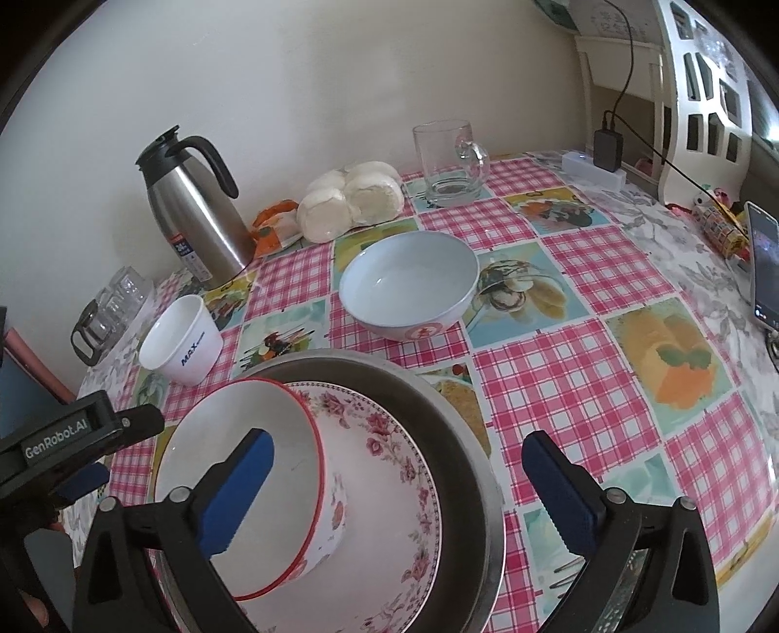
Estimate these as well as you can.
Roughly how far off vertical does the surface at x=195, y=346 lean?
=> 12°
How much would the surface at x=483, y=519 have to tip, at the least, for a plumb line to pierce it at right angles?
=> 13°
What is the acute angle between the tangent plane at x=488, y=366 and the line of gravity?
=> 90°
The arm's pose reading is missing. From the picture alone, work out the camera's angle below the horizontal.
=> 45°
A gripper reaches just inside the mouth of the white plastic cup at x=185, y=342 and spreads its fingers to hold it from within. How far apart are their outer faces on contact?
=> 4.2 in
